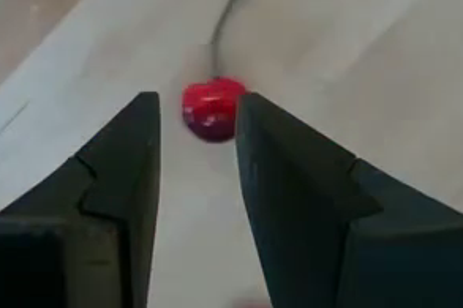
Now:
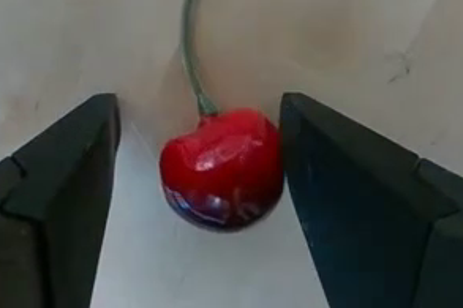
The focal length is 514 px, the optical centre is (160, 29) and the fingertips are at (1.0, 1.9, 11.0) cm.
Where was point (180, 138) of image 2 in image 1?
[197, 84]
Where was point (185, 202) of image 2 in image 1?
[192, 118]
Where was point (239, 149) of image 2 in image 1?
[222, 96]
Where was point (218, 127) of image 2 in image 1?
[217, 84]
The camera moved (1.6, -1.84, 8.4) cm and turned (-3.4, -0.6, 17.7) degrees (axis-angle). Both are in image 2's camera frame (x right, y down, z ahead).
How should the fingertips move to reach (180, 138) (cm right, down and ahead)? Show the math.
Match in image 1: (197, 84)
Lens distortion: small
Without the rotation = (197, 84) rotated by (3.4, 0.6, -17.7) degrees = (212, 39)
Shift in y = 39 − 138 = -99 px
Pixels from centre = 39 − 29 = 10 px
Depth = (focal length × move down − pixels from centre × move ahead) ÷ shift = (514 × (-1.84) − 10 × 8.4) ÷ (-99) = (-945.76 − 84) ÷ (-99) = -1029.76 ÷ (-99) = 10.4 cm
Right of the camera = (x − centre x) × depth ÷ focal length = (180 − 160) × 10.4 ÷ 514 = 0.4 cm
Down from the camera = (y − centre y) × depth ÷ focal length = (138 − 29) × 10.4 ÷ 514 = 2.2 cm
From the fingertips = (right, down, depth) − fingertips = (0.4, 2.2, 10.4) − (1.0, 1.9, 11.0) = (-0.6, 0.3, -0.6) cm
Would the fingertips close on that exact spot? yes
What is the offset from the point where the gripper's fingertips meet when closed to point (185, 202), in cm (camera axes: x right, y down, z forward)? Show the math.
Match in image 1: (192, 118)
Lens distortion: small
Without the rotation = (192, 118) rotated by (3.4, 0.6, -17.7) degrees = (218, 73)
Shift in y = 73 − 202 = -129 px
Pixels from centre = 73 − 29 = 44 px
Depth = (focal length × move down − pixels from centre × move ahead) ÷ shift = (514 × (-1.84) − 44 × 8.4) ÷ (-129) = (-945.76 − 369.6) ÷ (-129) = -1315.36 ÷ (-129) = 10.2 cm
Right of the camera = (x − centre x) × depth ÷ focal length = (185 − 160) × 10.2 ÷ 514 = 0.5 cm
Down from the camera = (y − centre y) × depth ÷ focal length = (202 − 29) × 10.2 ÷ 514 = 3.4 cm
From the fingertips = (right, down, depth) − fingertips = (0.5, 3.4, 10.2) − (1.0, 1.9, 11.0) = (-0.5, 1.5, -0.8) cm
Would the fingertips close on that exact spot? maybe
